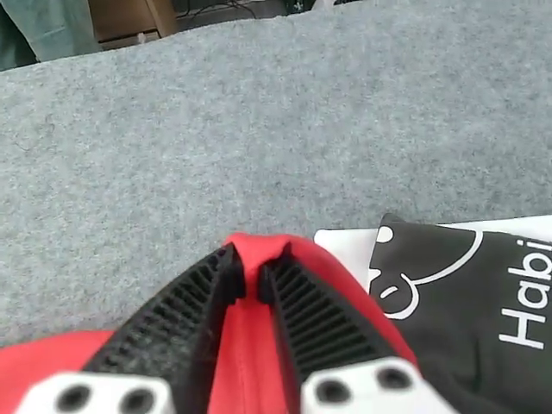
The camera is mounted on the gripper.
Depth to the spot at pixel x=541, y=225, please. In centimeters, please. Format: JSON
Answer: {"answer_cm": 23.1}
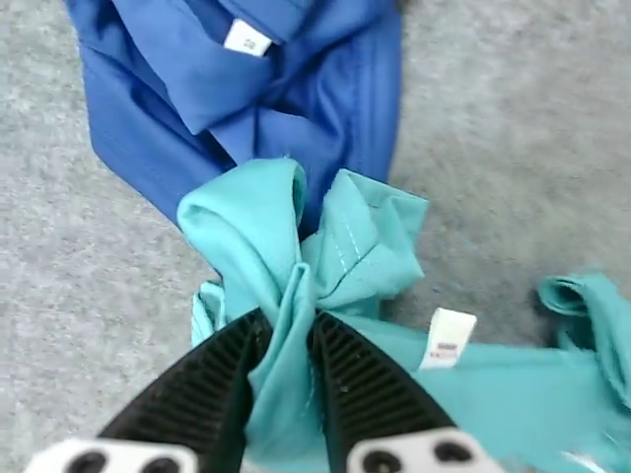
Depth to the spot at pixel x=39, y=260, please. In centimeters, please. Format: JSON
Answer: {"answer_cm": 21.6}
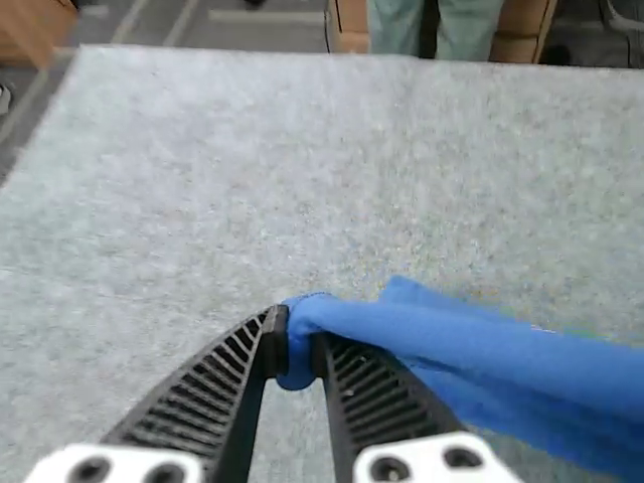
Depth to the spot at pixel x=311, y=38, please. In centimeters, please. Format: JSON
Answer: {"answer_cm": 163.6}
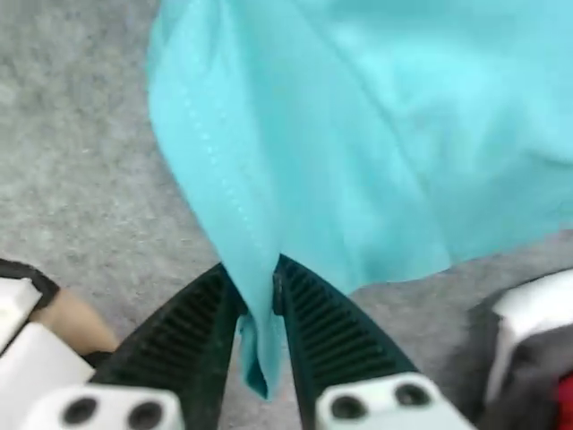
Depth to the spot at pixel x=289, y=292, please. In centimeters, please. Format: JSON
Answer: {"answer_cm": 11.5}
